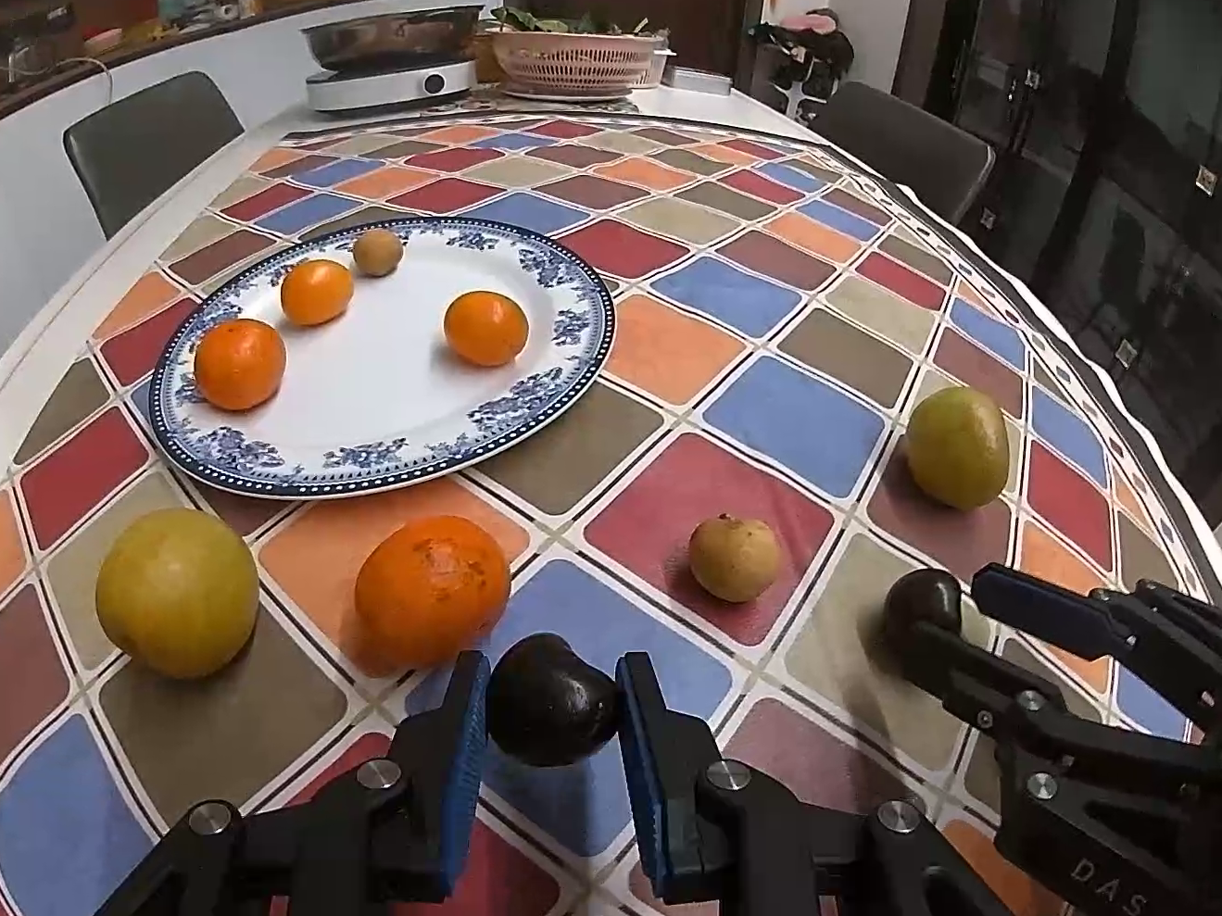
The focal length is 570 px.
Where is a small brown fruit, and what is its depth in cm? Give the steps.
Position in the image: (733, 558)
Edge pixels: (734, 516), (734, 605)
Size in pixels = 605 − 516 = 89 px
Real size ≈ 2.6 cm
Distance = focal length × real size / size in pixels = 570 × 2.6 / 89 = 16.7 cm
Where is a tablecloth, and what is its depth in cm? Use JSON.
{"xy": [791, 415], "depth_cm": 22.3}
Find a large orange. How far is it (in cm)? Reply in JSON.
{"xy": [432, 591], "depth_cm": 13.0}
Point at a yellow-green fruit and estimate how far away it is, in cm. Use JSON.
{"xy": [177, 579], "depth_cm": 12.1}
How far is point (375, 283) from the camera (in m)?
0.275
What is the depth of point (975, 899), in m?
0.045
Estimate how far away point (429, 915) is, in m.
0.112
